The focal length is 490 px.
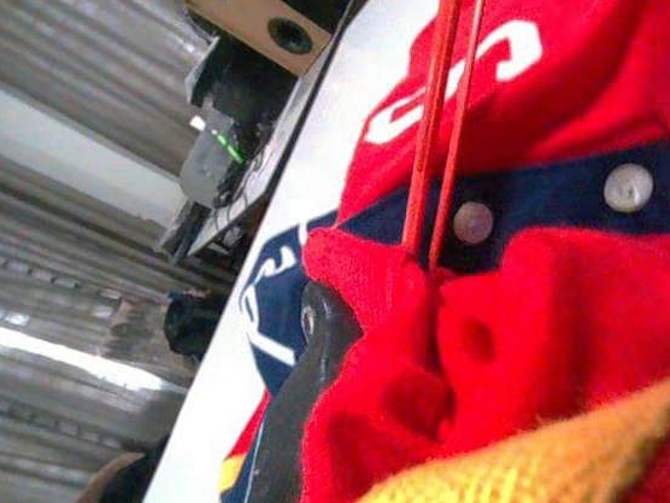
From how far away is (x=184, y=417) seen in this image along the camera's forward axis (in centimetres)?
65.5

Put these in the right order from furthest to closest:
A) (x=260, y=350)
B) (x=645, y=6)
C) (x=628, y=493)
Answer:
(x=260, y=350) > (x=645, y=6) > (x=628, y=493)

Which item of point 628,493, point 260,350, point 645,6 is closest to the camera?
point 628,493

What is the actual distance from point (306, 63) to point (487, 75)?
1.122 m

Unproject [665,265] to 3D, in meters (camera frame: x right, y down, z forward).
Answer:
(0.066, 0.003, 0.094)

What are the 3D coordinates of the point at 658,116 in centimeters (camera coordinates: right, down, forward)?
(9.6, -4.0, 14.0)

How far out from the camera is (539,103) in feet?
0.475

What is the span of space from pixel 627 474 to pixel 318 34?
113.2 cm

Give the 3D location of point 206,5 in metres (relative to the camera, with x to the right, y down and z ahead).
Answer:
(-0.305, -0.586, 1.168)

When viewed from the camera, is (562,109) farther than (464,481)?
Yes

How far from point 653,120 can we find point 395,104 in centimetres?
10.6

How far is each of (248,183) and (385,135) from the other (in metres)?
1.060

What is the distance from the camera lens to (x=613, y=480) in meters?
0.065

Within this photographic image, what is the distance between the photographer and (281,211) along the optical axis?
0.675 meters

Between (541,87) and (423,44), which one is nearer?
(541,87)

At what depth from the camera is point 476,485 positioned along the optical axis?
67mm

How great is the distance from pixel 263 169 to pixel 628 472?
108.1 cm

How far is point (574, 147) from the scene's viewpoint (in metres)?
0.147

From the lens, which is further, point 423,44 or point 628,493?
point 423,44

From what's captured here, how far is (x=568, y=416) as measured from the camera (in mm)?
78

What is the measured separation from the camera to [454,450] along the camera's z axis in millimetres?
75

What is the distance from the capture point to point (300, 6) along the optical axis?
104.6 cm

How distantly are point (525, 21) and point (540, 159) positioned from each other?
2.05 inches
